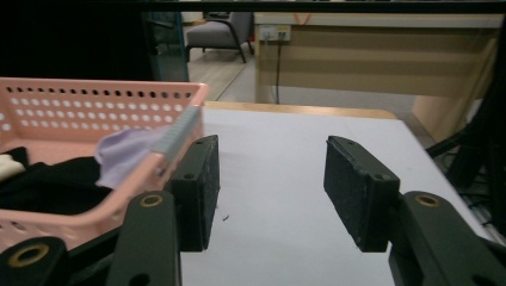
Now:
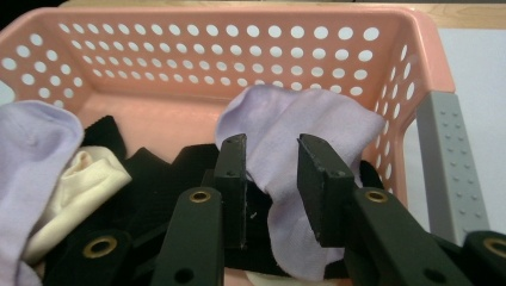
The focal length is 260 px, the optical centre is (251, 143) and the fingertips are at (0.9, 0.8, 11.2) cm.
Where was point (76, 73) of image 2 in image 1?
[7, 121]
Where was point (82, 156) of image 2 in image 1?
out of view
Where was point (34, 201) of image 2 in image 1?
out of view
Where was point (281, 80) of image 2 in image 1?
[138, 124]
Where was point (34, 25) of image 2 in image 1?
out of view
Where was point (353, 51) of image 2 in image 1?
[172, 105]
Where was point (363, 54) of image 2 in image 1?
[177, 106]
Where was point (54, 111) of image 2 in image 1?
out of view
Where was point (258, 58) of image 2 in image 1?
[123, 110]
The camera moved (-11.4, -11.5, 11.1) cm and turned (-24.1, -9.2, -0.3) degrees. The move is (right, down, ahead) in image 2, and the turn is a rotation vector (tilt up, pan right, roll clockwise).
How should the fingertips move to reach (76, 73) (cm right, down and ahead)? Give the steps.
Same point in image 1: (7, 121)
Lens distortion: small
Without the rotation = (7, 121) rotated by (24.1, 9.2, 0.3) degrees = (52, 9)
Disparity in y = 9 - 73 = -64 px
Pixels from centre = 9 - 143 = -134 px
Depth = (focal length * move down - pixels from centre * move ahead) / disparity = (260 * (-11.5) - (-134) * 11.1) / (-64) = (-2990 - (-1487.4)) / (-64) = -1502.6 / (-64) = 23.5 cm
Right of the camera: about -16.0 cm
Down from the camera: about -6.4 cm
Offset = (right, down, depth) - fingertips = (-16.0, -6.4, 23.5) - (0.9, 0.8, 11.2) = (-16.9, -7.2, 12.3) cm
Between the fingers? no
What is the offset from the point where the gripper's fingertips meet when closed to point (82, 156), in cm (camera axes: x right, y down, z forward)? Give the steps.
Same point in image 1: out of view, so can't triangulate
Depth: about 18.1 cm
Right of the camera = (x - centre x) * depth / focal length = (82 - 251) * 18.1 / 260 = -11.8 cm
Down from the camera = (y - centre y) * depth / focal length = (156 - 143) * 18.1 / 260 = 0.9 cm
Offset = (right, down, depth) - fingertips = (-11.8, 0.9, 18.1) - (0.9, 0.8, 11.2) = (-12.7, 0.1, 6.9) cm
Between the fingers? no
